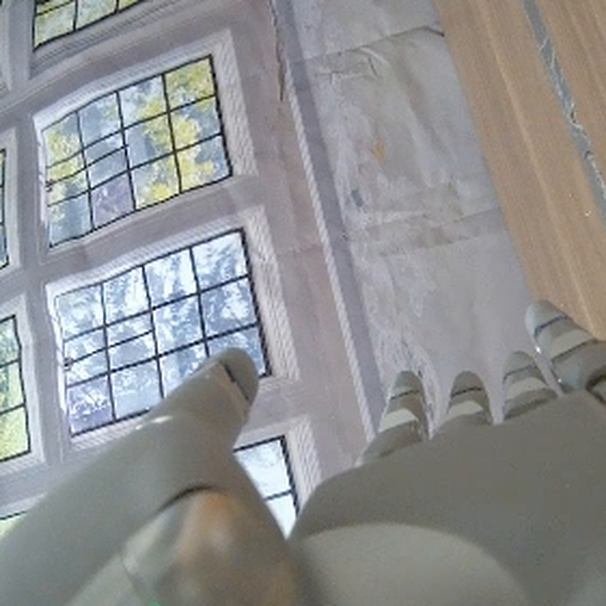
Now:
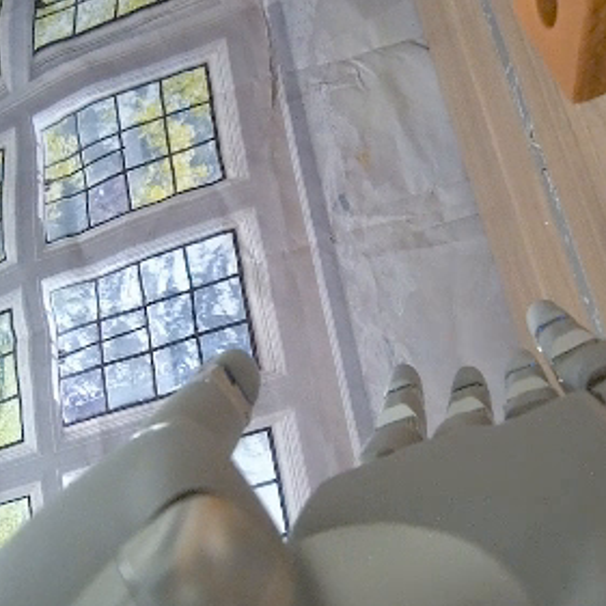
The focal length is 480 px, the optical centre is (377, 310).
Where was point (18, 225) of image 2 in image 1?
[20, 228]
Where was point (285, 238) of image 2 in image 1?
[296, 236]
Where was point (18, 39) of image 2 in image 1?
[18, 37]
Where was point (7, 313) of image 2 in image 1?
[11, 320]
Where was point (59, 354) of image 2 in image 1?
[65, 361]
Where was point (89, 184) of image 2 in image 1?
[92, 184]
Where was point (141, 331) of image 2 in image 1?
[147, 336]
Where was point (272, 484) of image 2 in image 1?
[288, 495]
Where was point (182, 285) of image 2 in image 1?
[189, 288]
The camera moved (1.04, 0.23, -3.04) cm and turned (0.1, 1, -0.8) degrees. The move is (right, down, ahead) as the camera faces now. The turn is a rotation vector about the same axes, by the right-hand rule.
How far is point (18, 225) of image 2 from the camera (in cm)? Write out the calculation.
Same point in image 1: (20, 228)
Lens distortion: small, but non-square pixels can throw off triangulation
Depth by eye ≈ 68.3 cm
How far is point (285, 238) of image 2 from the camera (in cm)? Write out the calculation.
Same point in image 1: (296, 236)
Lens distortion: small, but non-square pixels can throw off triangulation
Depth by eye ≈ 60.8 cm
